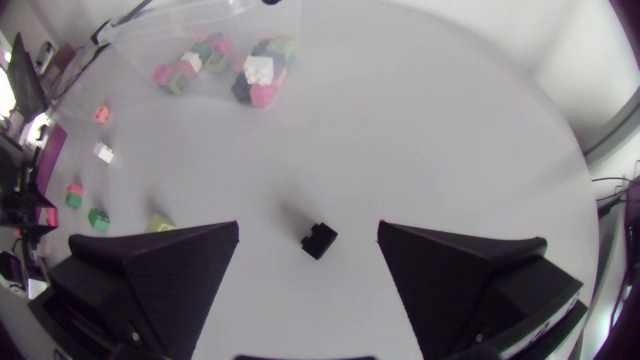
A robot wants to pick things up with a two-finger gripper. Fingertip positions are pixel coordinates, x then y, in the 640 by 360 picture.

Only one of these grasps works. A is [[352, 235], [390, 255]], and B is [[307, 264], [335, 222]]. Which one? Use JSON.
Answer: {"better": "B", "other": "misses"}

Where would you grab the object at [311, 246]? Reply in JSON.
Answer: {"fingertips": [[301, 227], [337, 254]]}

